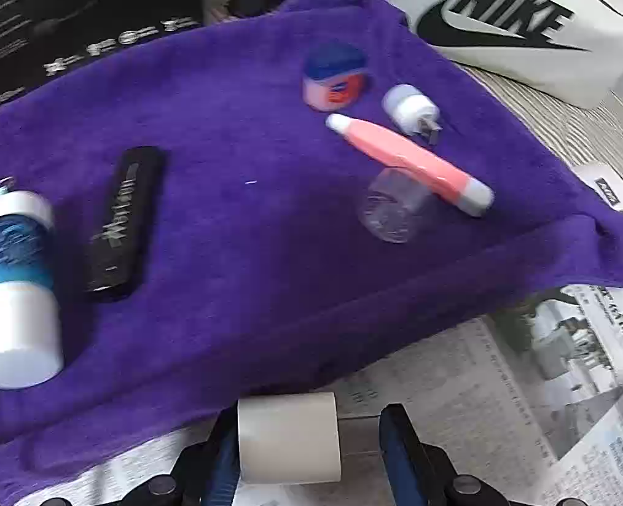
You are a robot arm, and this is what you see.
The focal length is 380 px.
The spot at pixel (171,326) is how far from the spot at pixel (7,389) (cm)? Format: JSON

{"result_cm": 8.2}

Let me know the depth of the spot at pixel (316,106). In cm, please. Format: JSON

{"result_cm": 19.9}

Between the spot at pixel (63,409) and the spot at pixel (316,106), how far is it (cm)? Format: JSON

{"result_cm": 19.0}

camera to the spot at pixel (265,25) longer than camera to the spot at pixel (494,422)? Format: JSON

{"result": true}

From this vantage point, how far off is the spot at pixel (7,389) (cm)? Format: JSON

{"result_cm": 11.2}

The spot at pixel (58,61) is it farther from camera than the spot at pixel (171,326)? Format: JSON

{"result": true}

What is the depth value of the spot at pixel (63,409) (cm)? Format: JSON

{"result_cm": 11.1}

